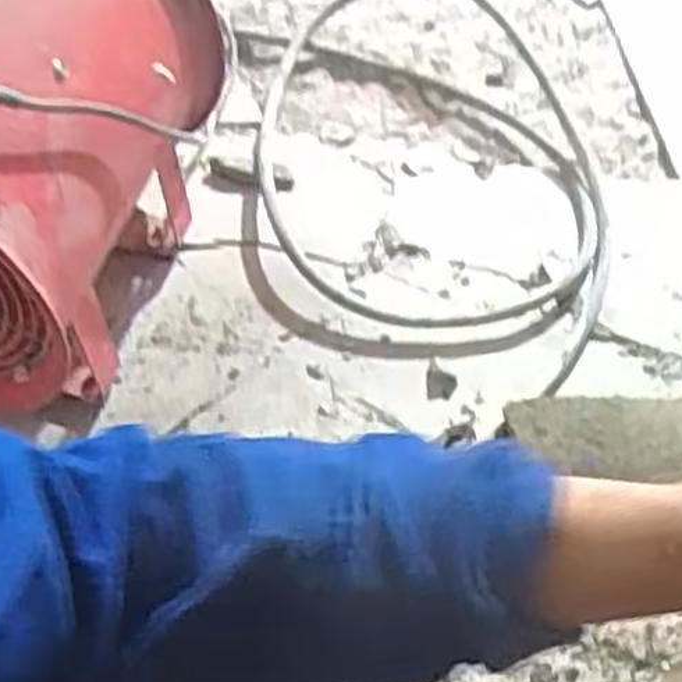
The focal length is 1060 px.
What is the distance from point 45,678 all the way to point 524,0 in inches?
44.00

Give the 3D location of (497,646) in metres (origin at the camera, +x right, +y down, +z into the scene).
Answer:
(0.050, 0.098, 0.335)

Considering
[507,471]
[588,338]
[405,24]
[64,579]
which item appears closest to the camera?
[64,579]

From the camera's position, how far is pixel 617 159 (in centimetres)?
110.3

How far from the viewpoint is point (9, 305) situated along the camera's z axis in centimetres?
72.2

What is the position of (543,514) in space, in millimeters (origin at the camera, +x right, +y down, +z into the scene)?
(63, 53, 322)

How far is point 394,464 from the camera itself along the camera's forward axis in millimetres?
344

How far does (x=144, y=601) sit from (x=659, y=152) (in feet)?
2.989

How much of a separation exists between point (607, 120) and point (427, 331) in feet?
1.238

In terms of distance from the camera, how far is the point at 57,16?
0.713 meters

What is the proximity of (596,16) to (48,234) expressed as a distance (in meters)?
0.764

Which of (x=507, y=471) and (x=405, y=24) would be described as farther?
(x=405, y=24)

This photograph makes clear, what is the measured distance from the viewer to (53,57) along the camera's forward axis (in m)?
0.703

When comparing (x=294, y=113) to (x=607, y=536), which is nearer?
(x=607, y=536)

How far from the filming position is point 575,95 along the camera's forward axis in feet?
3.770

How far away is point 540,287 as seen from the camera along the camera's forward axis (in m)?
0.965

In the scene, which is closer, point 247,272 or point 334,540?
point 334,540

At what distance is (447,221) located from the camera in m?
1.008

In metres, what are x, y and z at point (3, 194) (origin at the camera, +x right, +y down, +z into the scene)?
(-0.209, -0.091, 0.667)

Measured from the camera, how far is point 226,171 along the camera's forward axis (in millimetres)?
1030

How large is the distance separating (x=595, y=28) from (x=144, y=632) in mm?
1049

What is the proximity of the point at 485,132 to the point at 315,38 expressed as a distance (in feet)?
0.741

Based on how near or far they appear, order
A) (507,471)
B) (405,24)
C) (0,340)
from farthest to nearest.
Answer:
(405,24), (0,340), (507,471)
